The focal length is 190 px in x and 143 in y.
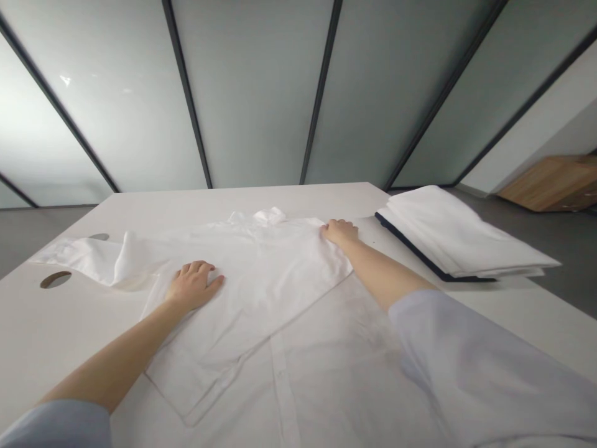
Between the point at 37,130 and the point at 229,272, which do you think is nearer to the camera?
the point at 229,272

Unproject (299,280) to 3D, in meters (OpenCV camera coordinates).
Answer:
(-0.001, 0.165, 0.442)

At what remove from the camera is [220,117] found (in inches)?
61.09

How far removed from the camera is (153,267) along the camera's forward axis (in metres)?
0.40

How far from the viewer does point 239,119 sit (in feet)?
5.52

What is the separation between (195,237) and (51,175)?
7.645 feet

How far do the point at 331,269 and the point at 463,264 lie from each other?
0.825ft

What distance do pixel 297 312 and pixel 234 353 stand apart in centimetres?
13.8

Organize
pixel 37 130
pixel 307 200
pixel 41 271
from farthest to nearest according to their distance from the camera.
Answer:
pixel 37 130 > pixel 307 200 > pixel 41 271

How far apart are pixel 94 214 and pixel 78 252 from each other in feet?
0.92

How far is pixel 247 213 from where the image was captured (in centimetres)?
65.6

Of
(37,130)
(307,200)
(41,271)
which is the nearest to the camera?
(41,271)

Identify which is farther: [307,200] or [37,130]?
[37,130]

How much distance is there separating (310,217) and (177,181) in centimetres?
169.7

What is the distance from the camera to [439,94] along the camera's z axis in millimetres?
1814

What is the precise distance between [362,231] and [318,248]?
7.65 inches

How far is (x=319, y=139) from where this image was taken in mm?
1867

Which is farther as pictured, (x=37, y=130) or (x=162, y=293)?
(x=37, y=130)

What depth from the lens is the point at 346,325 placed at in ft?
1.24

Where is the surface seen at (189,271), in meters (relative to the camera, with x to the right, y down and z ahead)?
(-0.235, 0.139, 0.377)

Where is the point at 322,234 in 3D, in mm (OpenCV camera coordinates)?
(64, 41, 603)

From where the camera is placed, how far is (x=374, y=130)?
191.0cm

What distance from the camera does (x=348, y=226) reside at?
60.4 centimetres
